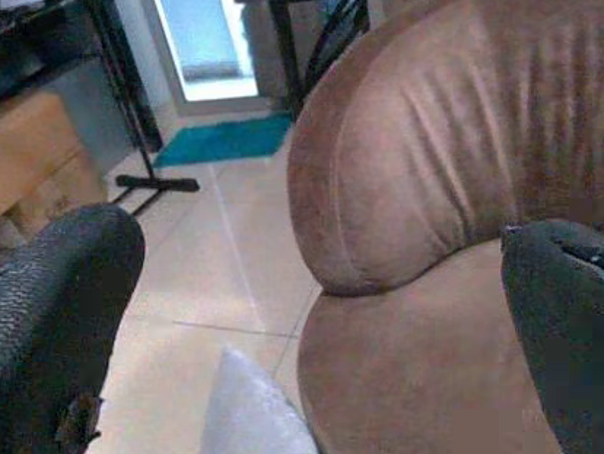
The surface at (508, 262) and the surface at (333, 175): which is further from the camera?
surface at (333, 175)
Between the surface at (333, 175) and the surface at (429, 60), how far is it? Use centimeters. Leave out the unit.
21.1
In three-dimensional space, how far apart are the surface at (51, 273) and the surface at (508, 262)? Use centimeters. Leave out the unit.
7.4
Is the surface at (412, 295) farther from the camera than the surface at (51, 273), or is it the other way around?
surface at (412, 295)
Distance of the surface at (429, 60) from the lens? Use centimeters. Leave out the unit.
79.5
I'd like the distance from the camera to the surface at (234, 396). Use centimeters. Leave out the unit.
75.4
